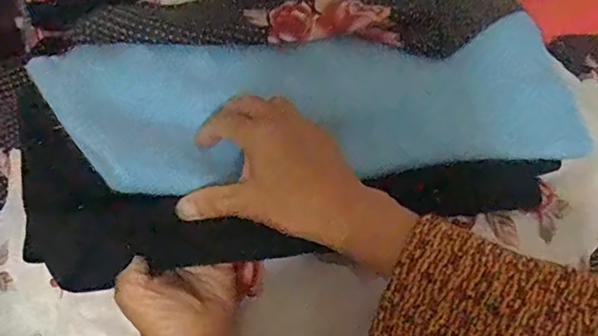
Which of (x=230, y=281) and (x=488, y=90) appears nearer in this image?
(x=230, y=281)

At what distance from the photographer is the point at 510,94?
0.437 metres

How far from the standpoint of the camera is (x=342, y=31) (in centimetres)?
44.7

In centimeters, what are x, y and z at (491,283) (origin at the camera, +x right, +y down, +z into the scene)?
(10.6, 6.4, 28.8)

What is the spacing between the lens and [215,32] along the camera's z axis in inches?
17.74

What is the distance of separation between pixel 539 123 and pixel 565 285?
18.3 cm

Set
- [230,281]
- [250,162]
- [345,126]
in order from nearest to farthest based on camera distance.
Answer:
1. [250,162]
2. [230,281]
3. [345,126]

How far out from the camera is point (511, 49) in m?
0.452

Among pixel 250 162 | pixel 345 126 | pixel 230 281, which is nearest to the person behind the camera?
pixel 250 162

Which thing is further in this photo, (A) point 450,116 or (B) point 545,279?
(A) point 450,116

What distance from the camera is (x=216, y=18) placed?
0.460 m

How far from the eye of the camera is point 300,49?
440 millimetres

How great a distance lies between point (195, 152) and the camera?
0.382m

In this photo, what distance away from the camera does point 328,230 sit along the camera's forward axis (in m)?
0.319

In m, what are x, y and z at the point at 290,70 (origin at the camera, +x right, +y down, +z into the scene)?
(-0.008, -0.082, 0.435)

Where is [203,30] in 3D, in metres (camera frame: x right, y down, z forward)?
(-0.084, -0.120, 0.453)

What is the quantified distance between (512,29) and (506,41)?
0.017 metres

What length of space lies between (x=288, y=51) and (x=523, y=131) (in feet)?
0.677

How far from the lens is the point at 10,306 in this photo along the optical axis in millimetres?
462

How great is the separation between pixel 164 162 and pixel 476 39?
28.0cm

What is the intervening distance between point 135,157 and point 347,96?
17.7 cm

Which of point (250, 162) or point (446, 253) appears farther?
point (250, 162)

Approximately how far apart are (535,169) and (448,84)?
103mm
